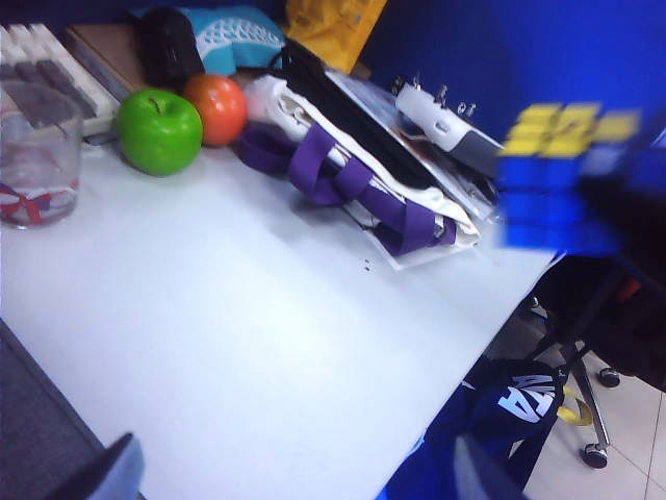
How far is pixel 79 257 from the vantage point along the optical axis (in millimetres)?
387

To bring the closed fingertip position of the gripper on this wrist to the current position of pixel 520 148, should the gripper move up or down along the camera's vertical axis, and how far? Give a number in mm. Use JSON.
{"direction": "up", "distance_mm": 90}

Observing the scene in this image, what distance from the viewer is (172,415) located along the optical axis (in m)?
0.330

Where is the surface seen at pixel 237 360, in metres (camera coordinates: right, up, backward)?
(-0.083, -0.087, -0.378)

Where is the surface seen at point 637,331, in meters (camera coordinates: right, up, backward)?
(0.692, -0.188, -1.111)

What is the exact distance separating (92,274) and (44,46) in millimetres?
258

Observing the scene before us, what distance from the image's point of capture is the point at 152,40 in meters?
0.541

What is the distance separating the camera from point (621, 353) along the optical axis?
1143 millimetres

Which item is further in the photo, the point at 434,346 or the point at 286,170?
the point at 286,170

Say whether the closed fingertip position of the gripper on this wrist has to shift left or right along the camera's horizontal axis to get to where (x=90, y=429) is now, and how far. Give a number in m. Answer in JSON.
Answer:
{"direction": "left", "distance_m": 0.145}

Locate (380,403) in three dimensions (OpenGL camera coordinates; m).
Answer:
(0.033, -0.129, -0.402)

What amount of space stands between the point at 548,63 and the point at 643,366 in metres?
0.823

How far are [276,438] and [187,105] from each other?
0.326 m

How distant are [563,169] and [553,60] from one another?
518 mm

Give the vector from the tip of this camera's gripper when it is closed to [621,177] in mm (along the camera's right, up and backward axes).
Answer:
(136, 71, -121)

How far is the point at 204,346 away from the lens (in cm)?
37.5

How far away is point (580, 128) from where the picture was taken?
0.768 feet

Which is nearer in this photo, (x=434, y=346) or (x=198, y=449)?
(x=198, y=449)

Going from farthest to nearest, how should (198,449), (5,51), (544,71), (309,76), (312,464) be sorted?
1. (544,71)
2. (309,76)
3. (5,51)
4. (312,464)
5. (198,449)

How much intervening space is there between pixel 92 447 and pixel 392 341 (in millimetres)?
266

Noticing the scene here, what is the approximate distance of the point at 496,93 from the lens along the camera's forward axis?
0.712 meters

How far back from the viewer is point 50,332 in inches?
13.26

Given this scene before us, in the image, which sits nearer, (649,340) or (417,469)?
(417,469)

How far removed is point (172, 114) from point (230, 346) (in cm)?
23.3

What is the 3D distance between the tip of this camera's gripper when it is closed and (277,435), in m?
0.275

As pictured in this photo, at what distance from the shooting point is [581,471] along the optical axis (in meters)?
1.381

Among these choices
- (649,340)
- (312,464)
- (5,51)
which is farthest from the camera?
(649,340)
